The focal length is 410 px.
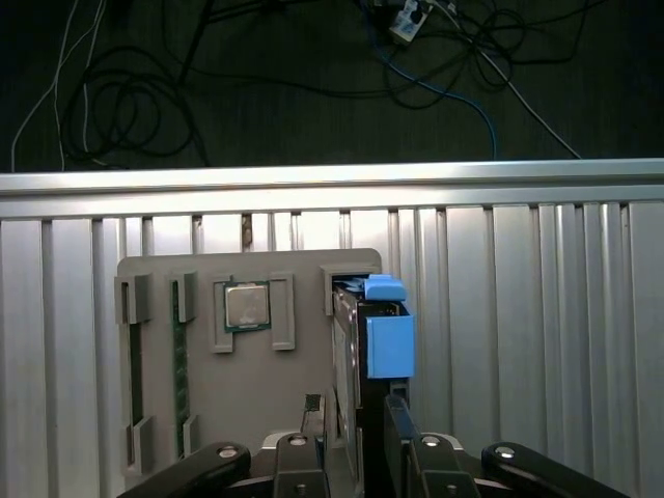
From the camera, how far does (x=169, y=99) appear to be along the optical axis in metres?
1.154

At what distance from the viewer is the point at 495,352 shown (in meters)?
0.338

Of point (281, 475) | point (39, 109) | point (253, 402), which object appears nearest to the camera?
point (281, 475)

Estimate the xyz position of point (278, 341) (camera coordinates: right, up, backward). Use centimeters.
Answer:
(-4.1, -6.7, -31.5)

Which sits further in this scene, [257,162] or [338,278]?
[257,162]

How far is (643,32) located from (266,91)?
1.128 m

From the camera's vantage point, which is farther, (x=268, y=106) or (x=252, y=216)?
(x=268, y=106)

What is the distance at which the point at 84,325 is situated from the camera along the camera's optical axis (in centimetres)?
32.4

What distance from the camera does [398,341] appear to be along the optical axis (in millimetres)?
174

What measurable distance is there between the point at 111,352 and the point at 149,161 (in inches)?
37.66

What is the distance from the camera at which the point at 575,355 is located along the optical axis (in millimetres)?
340

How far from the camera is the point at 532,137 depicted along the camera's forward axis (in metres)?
1.188

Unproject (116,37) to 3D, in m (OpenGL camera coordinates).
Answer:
(-0.611, 0.615, -1.151)

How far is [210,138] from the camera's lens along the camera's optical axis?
1158mm

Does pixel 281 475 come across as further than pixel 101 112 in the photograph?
No

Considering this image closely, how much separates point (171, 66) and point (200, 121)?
0.178m

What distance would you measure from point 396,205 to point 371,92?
0.942 metres

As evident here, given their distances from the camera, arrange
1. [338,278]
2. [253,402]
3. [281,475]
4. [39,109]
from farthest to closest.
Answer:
[39,109] > [253,402] > [338,278] > [281,475]

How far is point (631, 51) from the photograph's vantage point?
120.2cm

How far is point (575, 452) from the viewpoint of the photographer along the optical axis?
0.338 metres

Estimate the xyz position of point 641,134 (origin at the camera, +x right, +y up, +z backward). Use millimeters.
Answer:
(915, 355, -1199)

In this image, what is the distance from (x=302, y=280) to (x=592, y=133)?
1.235 metres

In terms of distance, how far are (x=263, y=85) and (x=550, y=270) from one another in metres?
1.033
